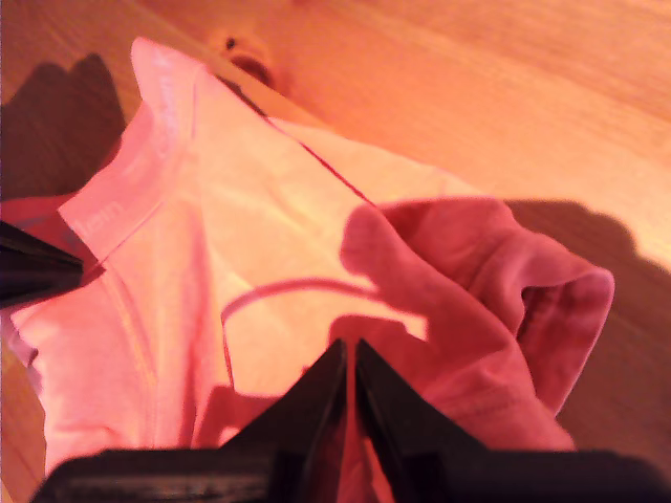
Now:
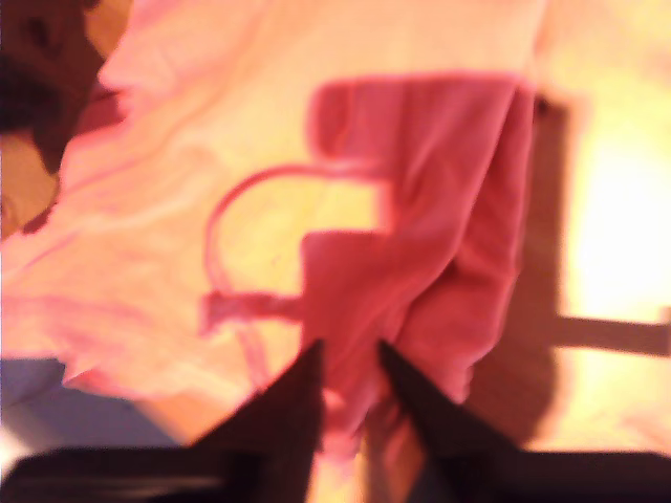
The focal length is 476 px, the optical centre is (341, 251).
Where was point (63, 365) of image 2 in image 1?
out of view
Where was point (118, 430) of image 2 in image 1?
out of view
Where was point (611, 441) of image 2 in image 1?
out of view
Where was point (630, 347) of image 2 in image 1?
out of view
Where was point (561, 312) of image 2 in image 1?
out of view
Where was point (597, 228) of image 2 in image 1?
out of view
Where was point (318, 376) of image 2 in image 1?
on the gripper
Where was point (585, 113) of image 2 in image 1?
out of view
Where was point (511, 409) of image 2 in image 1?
out of view
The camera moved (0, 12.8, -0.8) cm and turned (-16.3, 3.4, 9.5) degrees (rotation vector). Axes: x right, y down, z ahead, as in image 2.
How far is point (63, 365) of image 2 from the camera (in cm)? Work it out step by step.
Match in image 1: out of view, so can't triangulate
Depth ≈ 26.1 cm
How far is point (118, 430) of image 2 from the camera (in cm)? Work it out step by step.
Match in image 1: out of view, so can't triangulate
Depth ≈ 26.6 cm
